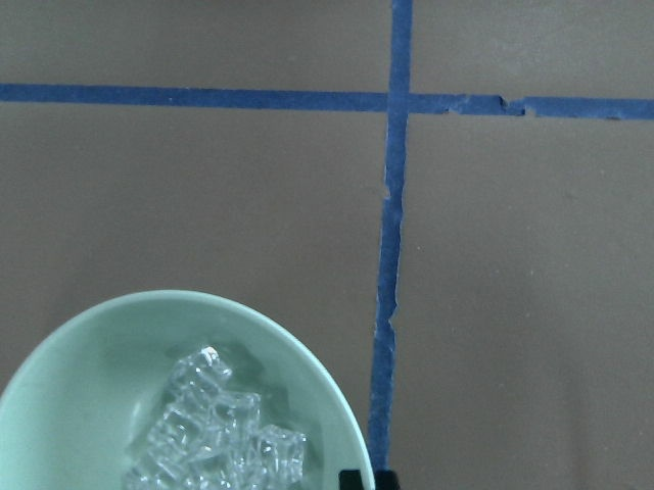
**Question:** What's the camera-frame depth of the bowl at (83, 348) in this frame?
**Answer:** Looks like 18.4 centimeters.

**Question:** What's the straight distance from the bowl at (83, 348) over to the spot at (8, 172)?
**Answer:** Approximately 12.2 centimeters.

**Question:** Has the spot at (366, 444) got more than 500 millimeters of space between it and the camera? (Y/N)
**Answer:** N

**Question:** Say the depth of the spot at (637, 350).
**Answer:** Looks like 20.4 centimeters.

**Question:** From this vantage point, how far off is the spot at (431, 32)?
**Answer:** 23.2 centimeters, roughly.

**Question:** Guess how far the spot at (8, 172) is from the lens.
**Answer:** Looks like 24.5 centimeters.

